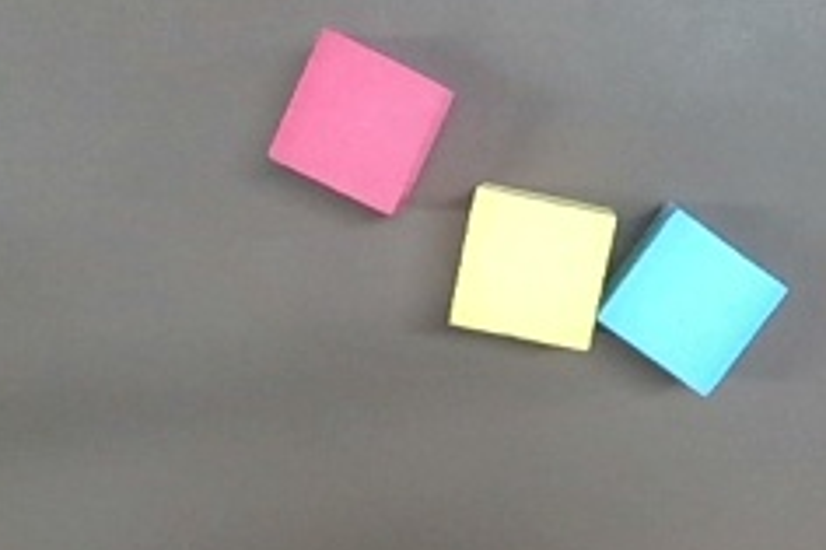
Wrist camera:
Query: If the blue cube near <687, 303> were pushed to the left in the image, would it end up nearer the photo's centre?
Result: yes
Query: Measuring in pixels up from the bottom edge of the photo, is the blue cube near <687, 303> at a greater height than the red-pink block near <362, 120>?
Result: no
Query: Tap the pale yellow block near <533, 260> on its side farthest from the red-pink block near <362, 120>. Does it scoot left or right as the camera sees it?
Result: left
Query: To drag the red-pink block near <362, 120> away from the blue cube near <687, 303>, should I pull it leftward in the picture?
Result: yes
